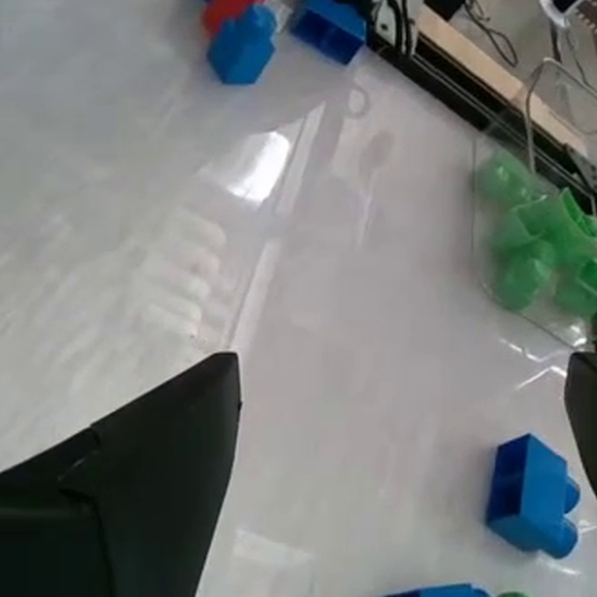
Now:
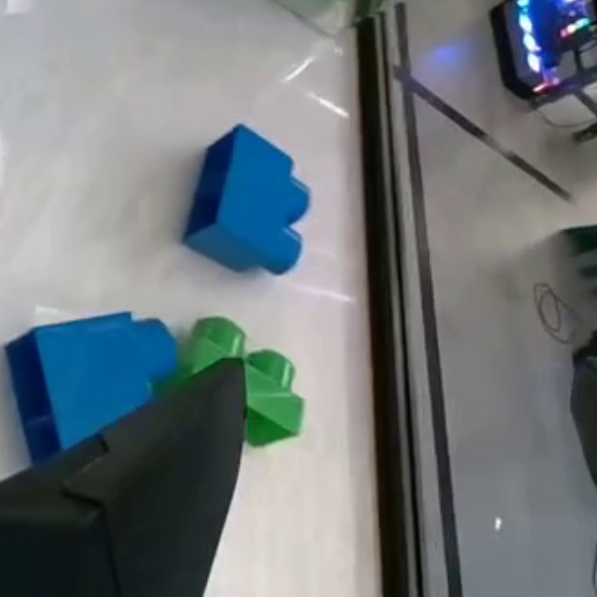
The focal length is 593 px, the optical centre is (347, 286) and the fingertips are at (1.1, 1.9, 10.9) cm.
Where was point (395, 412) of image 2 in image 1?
out of view
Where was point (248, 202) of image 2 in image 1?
[539, 498]
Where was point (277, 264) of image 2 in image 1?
[560, 551]
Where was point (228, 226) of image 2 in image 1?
[527, 517]
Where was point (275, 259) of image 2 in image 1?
[560, 546]
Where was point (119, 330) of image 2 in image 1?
out of view
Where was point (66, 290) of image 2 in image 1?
[418, 552]
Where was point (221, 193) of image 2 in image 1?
[520, 490]
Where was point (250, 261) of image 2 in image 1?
[536, 544]
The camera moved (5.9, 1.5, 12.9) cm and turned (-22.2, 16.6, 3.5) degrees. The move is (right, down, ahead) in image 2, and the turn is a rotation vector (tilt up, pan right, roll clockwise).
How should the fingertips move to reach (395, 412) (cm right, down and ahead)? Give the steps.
Match in image 1: out of view, so can't triangulate
Depth by eye ≈ 36.5 cm
Right of the camera = (x − centre x) × depth ÷ focal length = (395 − 347) × 36.5 ÷ 593 = 3.0 cm
Down from the camera = (y − centre y) × depth ÷ focal length = (412 − 286) × 36.5 ÷ 593 = 7.8 cm
From the fingertips = (right, down, depth) − fingertips = (3.0, 7.8, 36.5) − (1.1, 1.9, 10.9) = (1.9, 5.9, 25.6) cm
Between the fingers? no
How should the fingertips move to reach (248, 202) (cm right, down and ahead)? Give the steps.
Match in image 1: (539, 498)
Lens distortion: small
Corrected for the turn = (539, 498) rotated by (22.2, -16.6, -3.5) degrees = (358, 249)
Shift in x = 358 − 248 = 110 px
Pixels from centre = 358 − 347 = 11 px
Depth = (focal length × move right − pixels from centre × move ahead) ÷ shift = (593 × 5.9 − 11 × 12.9) ÷ 110 = (3498.7 − 141.9) ÷ 110 = 3356.8 ÷ 110 = 30.5 cm
Right of the camera = (x − centre x) × depth ÷ focal length = (248 − 347) × 30.5 ÷ 593 = -5.1 cm
Down from the camera = (y − centre y) × depth ÷ focal length = (202 − 286) × 30.5 ÷ 593 = -4.3 cm
From the fingertips = (right, down, depth) − fingertips = (-5.1, -4.3, 30.5) − (1.1, 1.9, 10.9) = (-6.2, -6.2, 19.6) cm
Between the fingers? no
